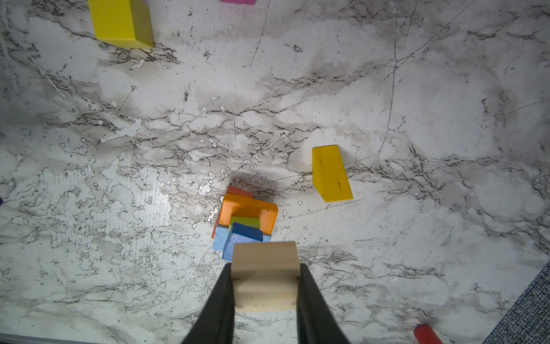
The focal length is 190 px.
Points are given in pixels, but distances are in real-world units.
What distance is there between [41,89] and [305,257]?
33.0 cm

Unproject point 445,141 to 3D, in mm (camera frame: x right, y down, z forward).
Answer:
(203, -26, 219)

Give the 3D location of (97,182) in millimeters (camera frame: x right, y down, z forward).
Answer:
(-186, 17, 210)

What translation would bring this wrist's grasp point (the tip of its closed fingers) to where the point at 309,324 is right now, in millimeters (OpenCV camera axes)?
(15, -1, -31)

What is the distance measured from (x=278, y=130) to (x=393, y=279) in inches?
10.55

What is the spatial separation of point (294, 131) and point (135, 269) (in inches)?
10.18

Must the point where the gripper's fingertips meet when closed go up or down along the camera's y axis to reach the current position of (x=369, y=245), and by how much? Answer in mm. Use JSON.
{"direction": "down", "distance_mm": 50}

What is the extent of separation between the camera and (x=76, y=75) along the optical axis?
0.178 metres

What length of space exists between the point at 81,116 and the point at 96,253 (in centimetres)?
15.7

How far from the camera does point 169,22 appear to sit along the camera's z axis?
17.0 cm

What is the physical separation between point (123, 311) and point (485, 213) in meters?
0.507

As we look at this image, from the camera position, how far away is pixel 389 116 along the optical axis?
8.14 inches

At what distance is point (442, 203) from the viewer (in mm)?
245

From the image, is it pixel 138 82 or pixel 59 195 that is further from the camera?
pixel 59 195

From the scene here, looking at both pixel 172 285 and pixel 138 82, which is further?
pixel 172 285

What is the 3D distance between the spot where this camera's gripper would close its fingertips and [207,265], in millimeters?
190

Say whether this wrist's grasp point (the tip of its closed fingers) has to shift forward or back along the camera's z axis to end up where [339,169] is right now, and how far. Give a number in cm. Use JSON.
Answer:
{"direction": "forward", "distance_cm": 10.6}

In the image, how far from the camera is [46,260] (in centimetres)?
23.6

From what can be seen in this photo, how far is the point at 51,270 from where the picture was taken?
9.46 inches

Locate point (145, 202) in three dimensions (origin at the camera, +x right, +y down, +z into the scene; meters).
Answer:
(-0.140, 0.039, 0.220)

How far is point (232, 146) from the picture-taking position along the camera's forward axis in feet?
0.677

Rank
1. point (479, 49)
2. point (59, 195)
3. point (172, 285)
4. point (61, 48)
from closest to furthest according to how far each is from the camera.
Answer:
1. point (61, 48)
2. point (479, 49)
3. point (59, 195)
4. point (172, 285)

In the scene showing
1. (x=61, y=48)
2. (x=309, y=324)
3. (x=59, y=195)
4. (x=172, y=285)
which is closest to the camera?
(x=309, y=324)

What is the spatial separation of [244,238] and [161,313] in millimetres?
213

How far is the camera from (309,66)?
0.187m

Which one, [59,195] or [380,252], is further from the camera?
[380,252]

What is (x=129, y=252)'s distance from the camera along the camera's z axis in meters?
0.239
